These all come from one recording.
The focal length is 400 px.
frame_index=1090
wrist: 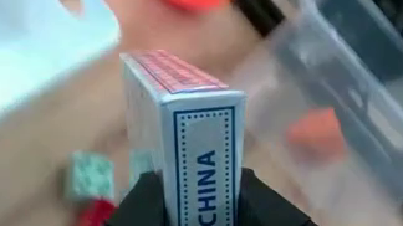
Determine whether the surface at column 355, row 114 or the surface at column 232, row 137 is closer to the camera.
the surface at column 232, row 137
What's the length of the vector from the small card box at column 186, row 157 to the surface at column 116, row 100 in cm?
29.8 cm
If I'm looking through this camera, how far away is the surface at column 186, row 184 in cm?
8.3 cm
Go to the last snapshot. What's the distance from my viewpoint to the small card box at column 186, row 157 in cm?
8.2 cm
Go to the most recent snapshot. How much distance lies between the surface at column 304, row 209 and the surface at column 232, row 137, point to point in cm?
41.9 cm
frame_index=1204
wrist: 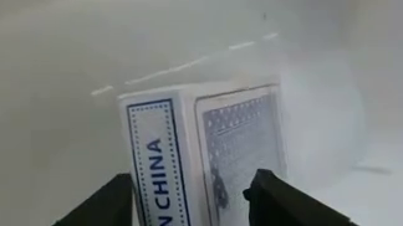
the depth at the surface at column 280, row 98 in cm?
18.7 cm
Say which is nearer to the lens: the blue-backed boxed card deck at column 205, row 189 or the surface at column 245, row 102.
the blue-backed boxed card deck at column 205, row 189
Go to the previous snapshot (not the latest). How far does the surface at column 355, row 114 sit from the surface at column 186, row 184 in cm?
35.7 cm
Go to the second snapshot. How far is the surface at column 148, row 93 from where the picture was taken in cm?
9.6 cm
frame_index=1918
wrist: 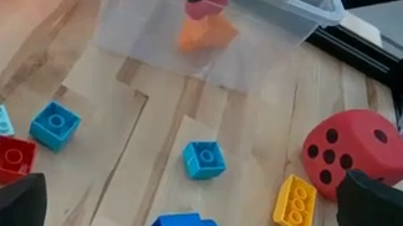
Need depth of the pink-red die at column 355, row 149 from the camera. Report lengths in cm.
43.7 cm
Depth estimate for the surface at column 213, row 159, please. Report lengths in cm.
40.5 cm
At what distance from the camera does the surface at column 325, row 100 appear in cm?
60.1 cm
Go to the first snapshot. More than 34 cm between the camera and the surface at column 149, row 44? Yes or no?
yes
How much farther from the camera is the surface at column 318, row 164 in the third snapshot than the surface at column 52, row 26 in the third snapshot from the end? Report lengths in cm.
15.8 cm
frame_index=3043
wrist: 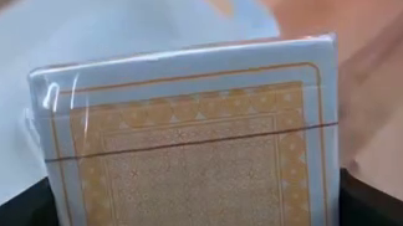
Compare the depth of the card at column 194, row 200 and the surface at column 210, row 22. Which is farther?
the surface at column 210, row 22
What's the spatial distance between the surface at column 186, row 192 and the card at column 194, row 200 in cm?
0.3 cm
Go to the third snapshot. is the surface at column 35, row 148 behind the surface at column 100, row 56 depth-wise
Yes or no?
no
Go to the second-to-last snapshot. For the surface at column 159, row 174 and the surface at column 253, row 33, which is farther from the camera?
the surface at column 253, row 33
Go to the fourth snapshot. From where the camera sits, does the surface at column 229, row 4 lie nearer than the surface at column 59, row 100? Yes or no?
no
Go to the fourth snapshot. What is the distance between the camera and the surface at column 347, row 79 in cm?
34.7 cm
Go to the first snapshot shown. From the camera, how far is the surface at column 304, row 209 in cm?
47.4 cm
